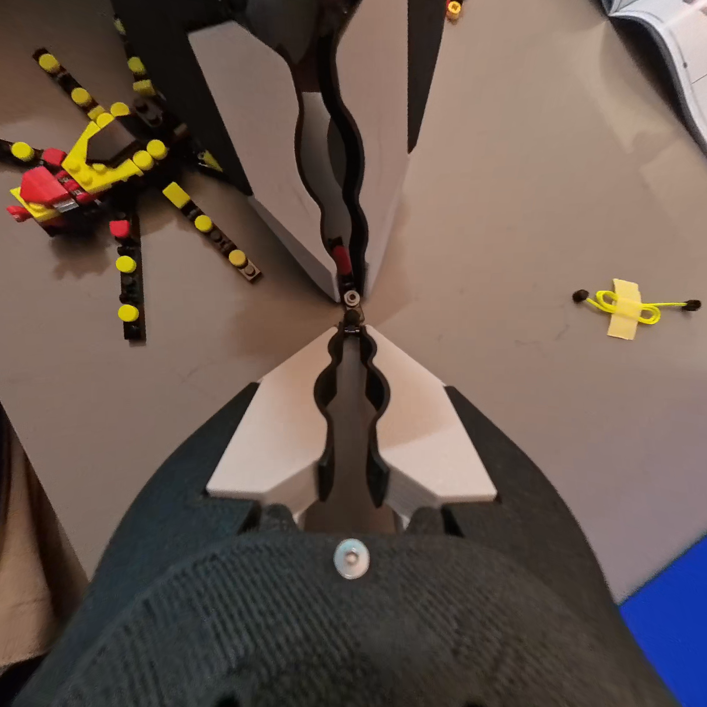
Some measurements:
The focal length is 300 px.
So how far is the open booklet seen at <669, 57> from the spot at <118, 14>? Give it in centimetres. 28.7 centimetres
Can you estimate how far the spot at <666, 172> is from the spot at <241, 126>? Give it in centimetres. 25.1 centimetres
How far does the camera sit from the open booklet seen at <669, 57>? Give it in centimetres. 17.9 centimetres
